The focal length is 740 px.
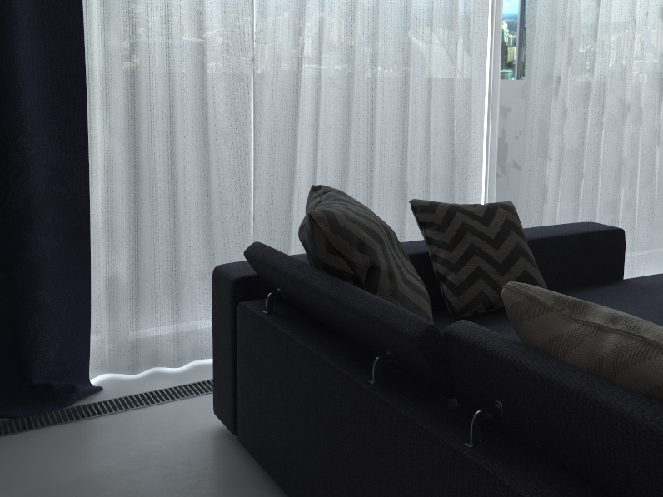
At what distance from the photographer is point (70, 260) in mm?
2432

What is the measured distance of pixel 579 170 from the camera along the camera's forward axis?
11.4ft

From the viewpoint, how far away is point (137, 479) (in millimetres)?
2003

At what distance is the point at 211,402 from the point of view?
2.47m

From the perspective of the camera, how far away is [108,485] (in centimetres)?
198

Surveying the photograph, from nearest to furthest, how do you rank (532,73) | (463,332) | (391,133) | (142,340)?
(463,332)
(142,340)
(391,133)
(532,73)

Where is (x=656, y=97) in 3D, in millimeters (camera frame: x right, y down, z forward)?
(1655, -764, 3639)

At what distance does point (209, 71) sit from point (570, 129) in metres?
1.80

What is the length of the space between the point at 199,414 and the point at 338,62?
139cm

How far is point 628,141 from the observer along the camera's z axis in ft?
12.0

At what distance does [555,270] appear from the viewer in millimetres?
2687

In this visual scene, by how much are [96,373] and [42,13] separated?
4.00 feet

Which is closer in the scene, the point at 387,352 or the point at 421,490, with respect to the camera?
the point at 421,490

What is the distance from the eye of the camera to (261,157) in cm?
275

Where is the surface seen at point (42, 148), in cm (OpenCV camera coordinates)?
(-90, -31, 230)

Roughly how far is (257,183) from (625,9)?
2047 mm

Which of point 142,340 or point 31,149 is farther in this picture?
point 142,340

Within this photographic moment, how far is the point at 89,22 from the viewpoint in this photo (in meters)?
2.34

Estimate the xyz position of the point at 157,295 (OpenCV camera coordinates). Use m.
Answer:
(-0.62, 0.17, 2.68)

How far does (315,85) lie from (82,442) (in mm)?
1466

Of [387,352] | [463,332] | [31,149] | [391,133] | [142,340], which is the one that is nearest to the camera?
[463,332]

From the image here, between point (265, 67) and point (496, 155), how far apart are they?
4.16 ft

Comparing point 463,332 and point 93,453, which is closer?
point 463,332
